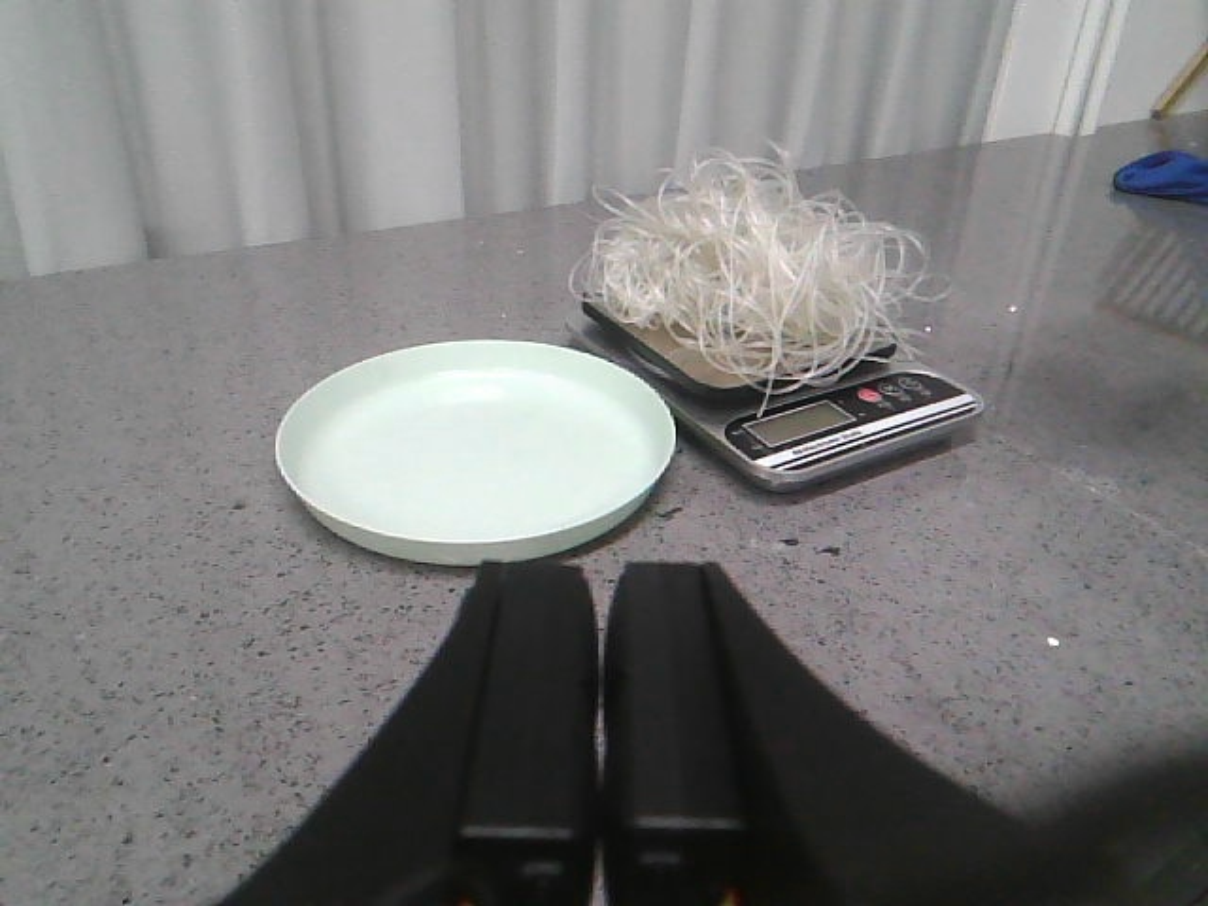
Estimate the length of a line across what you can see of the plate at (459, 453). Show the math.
Real span ≈ 18.0 cm
Edge pixels: (281, 468), (674, 435)
Span in the image = √((674 − 281)² + (468 − 435)²) = 394 px
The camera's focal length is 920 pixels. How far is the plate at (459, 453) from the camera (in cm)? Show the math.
Depth = focal length × real span / span in the image = 920 × 18.0 / 394 = 42.0 cm
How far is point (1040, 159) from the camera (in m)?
1.021
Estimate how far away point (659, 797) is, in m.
0.077
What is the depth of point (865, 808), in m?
0.068
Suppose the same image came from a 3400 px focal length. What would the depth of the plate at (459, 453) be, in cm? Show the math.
Depth = focal length × real span / span in the image = 3400 × 18.0 / 394 = 155.3 cm
